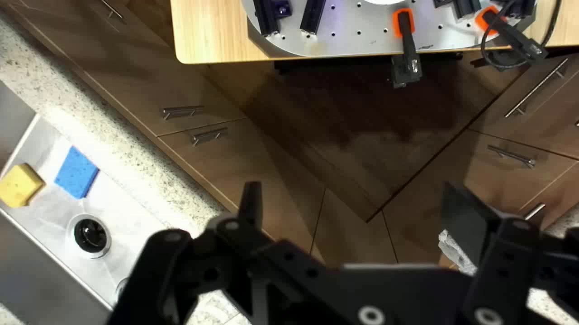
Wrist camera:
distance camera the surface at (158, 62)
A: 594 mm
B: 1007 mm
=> B
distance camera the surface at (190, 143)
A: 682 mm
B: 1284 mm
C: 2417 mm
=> A
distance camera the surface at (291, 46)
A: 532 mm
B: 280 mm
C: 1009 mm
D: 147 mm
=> A
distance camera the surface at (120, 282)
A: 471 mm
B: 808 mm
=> B
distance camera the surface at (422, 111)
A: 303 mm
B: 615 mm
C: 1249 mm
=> C
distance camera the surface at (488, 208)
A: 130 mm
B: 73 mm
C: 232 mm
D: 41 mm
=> A
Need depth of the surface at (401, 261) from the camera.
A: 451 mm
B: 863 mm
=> B
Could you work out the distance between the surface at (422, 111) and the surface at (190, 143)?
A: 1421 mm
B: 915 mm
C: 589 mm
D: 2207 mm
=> B
